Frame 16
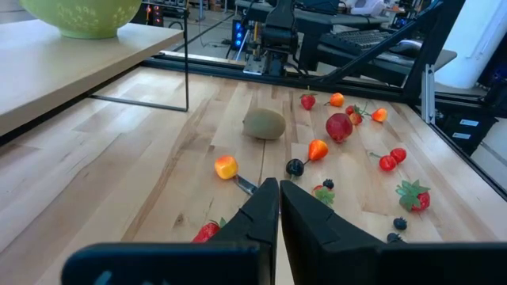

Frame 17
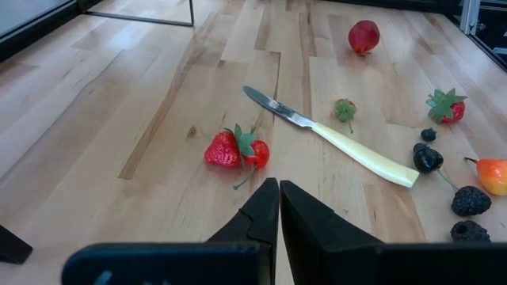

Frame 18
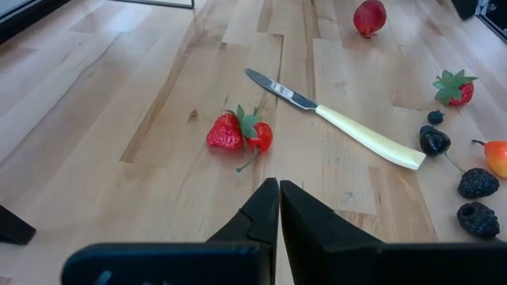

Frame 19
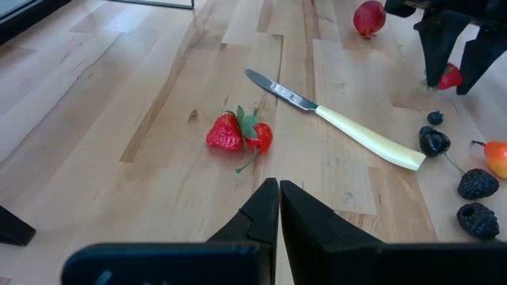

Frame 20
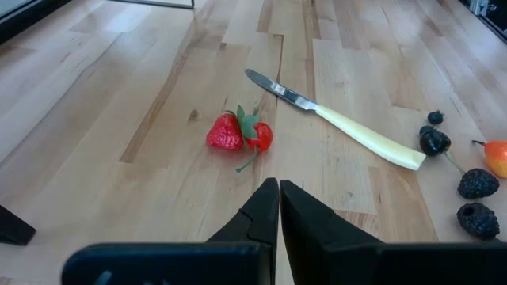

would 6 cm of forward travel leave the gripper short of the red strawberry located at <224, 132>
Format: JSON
{"value": true}
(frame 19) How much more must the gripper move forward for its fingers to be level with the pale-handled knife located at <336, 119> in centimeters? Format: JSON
{"value_cm": 15.7}
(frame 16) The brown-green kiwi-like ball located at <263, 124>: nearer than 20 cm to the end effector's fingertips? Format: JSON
{"value": false}
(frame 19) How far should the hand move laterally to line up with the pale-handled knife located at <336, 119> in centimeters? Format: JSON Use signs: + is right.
{"right_cm": 7.1}
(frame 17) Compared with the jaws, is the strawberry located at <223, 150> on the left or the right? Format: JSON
{"value": "left"}
